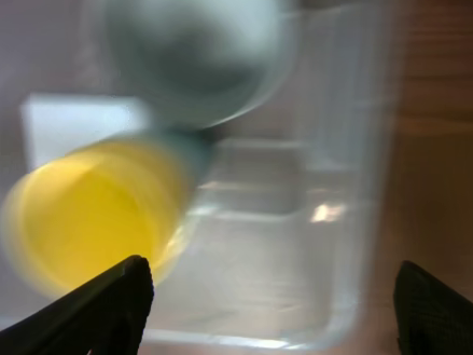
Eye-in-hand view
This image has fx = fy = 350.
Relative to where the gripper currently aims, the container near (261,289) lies one centimetre to the left and eighteen centimetres down.
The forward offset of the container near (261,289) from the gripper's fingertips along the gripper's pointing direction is eighteen centimetres.
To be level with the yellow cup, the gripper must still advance eight centimetres.
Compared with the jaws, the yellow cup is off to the left.
